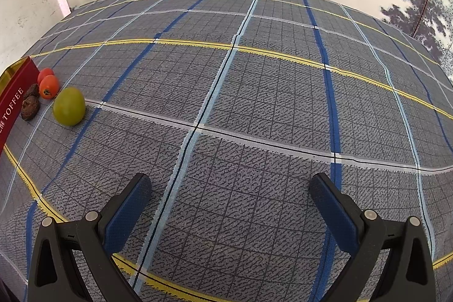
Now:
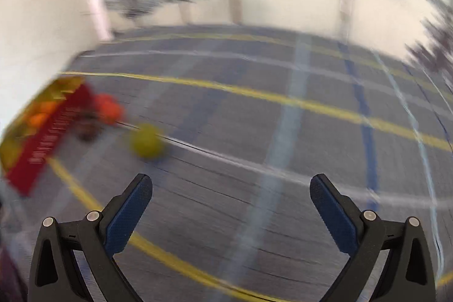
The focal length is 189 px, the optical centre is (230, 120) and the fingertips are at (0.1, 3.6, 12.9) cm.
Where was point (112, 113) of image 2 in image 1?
[49, 86]
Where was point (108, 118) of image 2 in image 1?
[42, 92]
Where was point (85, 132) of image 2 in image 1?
[26, 111]
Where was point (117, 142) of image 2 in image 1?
[48, 115]
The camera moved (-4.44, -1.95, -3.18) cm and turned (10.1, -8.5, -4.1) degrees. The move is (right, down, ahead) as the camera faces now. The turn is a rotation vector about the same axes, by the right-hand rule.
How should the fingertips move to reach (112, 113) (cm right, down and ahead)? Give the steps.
Match in image 1: (49, 86)
Lens distortion: too large to triangulate
Depth ≈ 21.6 cm
Right of the camera ≈ -15.8 cm
Down from the camera ≈ -1.0 cm
Offset = (right, down, depth) - fingertips = (-15.8, -1.0, 21.6) - (0.1, 3.6, 12.9) = (-15.9, -4.6, 8.7) cm
Between the fingers? no
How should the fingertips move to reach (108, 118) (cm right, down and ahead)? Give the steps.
Match in image 1: (42, 92)
Lens distortion: too large to triangulate
Depth ≈ 21.6 cm
Right of the camera ≈ -16.6 cm
Down from the camera ≈ -0.3 cm
Offset = (right, down, depth) - fingertips = (-16.6, -0.3, 21.6) - (0.1, 3.6, 12.9) = (-16.7, -3.9, 8.7) cm
Between the fingers? no
